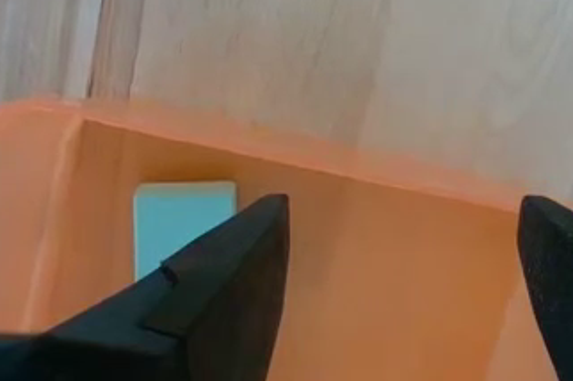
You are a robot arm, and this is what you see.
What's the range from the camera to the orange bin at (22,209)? 7.0 inches
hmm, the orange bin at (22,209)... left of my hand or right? left
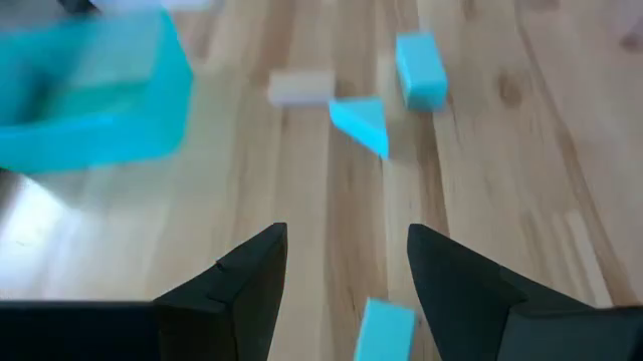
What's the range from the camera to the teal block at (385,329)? 8.0 inches
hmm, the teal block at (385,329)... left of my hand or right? right
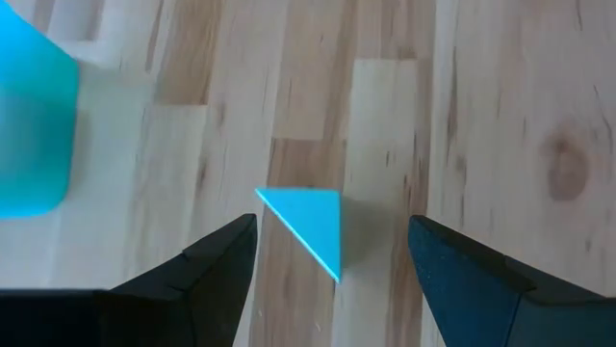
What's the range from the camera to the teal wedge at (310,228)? 5.6 inches
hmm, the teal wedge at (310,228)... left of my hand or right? left
